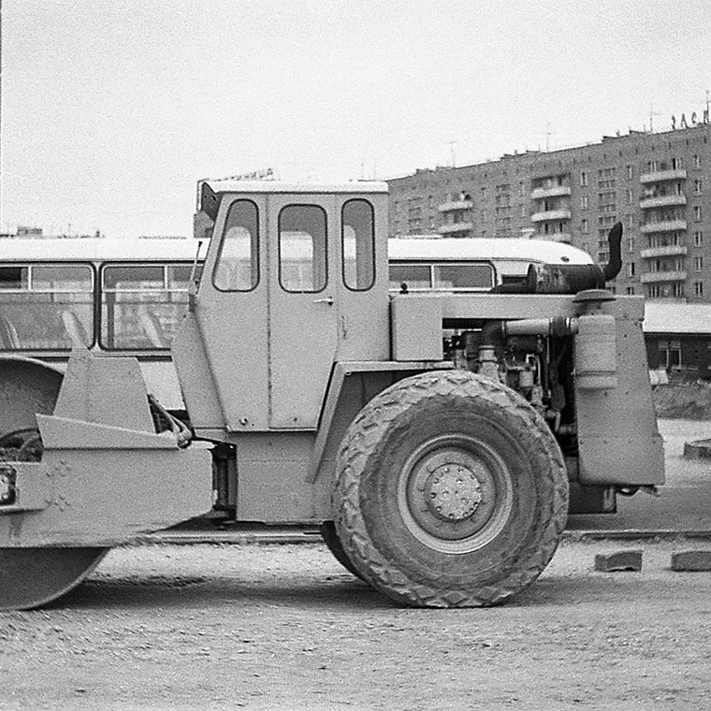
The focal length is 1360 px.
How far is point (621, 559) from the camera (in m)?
8.727
